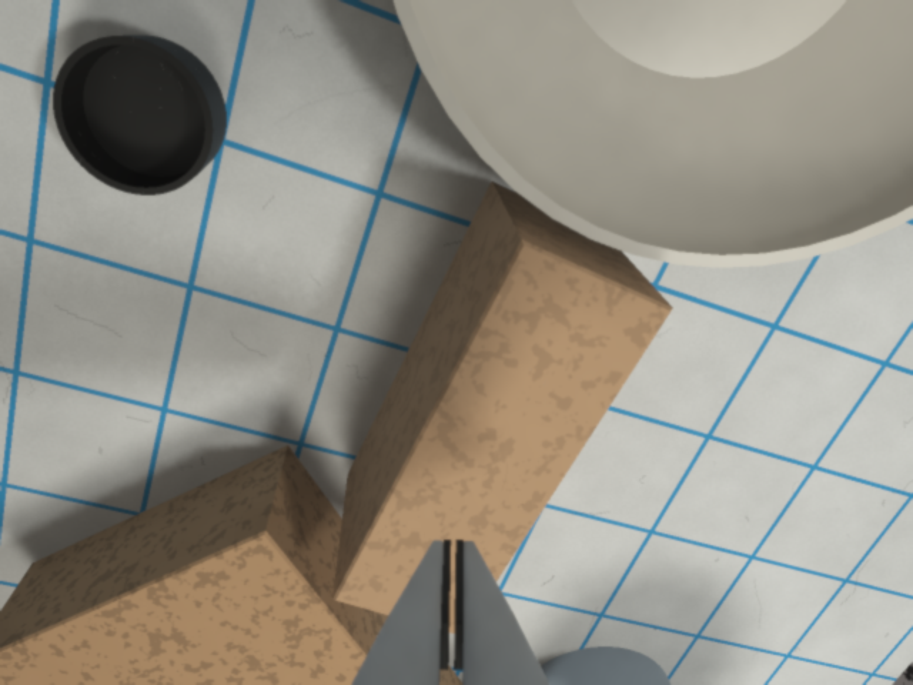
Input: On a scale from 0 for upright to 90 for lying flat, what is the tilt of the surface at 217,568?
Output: 90°
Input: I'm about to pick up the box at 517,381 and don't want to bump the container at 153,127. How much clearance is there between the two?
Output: 7 centimeters
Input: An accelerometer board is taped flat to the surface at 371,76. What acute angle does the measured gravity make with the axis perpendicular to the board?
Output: 0°
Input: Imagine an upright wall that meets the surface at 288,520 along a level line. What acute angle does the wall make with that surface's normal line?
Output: 90°
